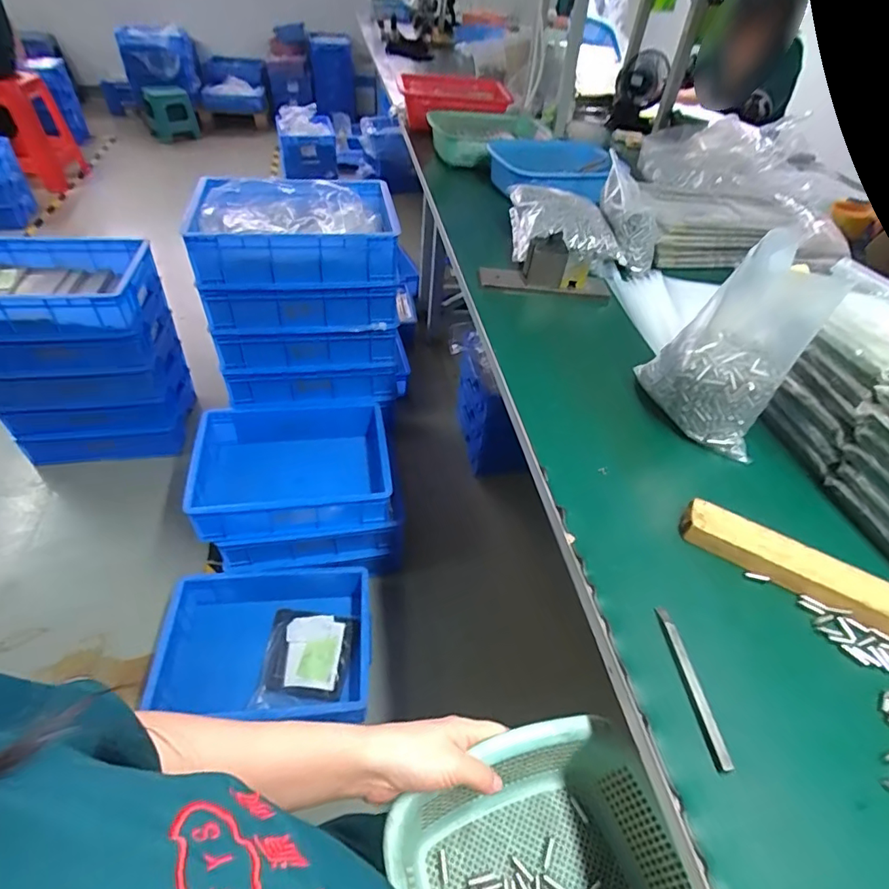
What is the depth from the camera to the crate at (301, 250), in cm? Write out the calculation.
Opposite edges: (182, 230), (400, 230)
Real size across the view ≈ 45.1 cm
Size in the image = 400 - 182 = 218 px
Focal length ≈ 520 px
Depth = focal length * real size / size in the image = 520 * 45.1 / 218 = 107.6 cm
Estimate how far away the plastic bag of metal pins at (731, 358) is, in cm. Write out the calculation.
Opposite edges: (844, 272), (684, 434)
Real size across the view ≈ 24.6 cm
Size in the image = sqrt((844 - 684)^2 + (434 - 272)^2) = 228 px
Depth = focal length * real size / size in the image = 520 * 24.6 / 228 = 56.1 cm
